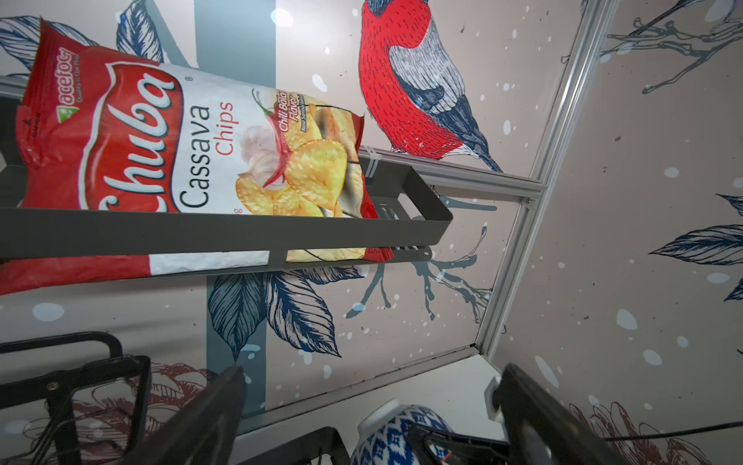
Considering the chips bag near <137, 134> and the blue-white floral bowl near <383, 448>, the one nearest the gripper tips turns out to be the blue-white floral bowl.
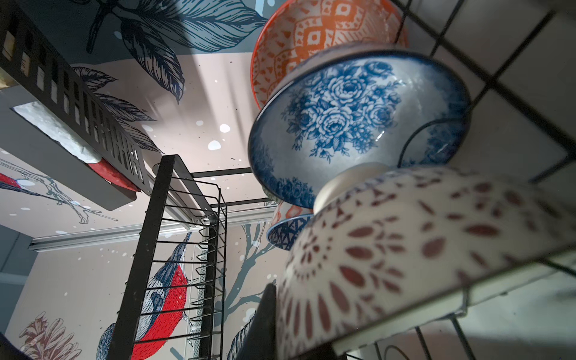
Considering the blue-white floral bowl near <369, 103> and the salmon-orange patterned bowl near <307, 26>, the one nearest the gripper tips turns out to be the blue-white floral bowl.
